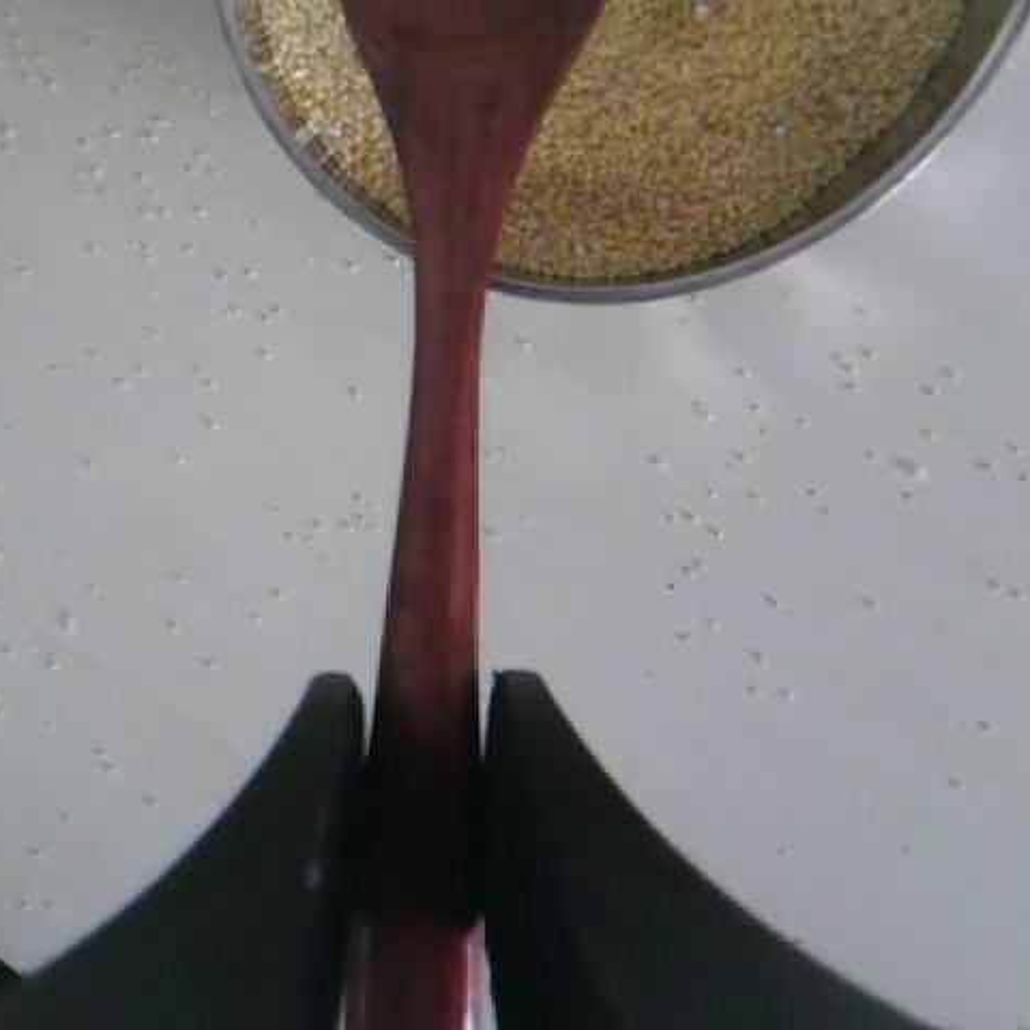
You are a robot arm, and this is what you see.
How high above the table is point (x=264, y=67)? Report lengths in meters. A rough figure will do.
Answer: 0.06
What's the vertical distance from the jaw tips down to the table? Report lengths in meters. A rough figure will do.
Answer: 0.13
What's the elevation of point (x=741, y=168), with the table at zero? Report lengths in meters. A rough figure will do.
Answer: 0.05
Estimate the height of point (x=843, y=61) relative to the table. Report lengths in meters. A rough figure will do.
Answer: 0.04
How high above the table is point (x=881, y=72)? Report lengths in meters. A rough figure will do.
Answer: 0.05
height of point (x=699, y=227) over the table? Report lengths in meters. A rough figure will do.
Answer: 0.05
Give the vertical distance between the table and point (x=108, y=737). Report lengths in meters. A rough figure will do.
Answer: 0.00
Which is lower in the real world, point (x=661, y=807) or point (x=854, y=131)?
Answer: point (x=661, y=807)
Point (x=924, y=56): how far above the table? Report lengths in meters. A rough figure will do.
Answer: 0.05
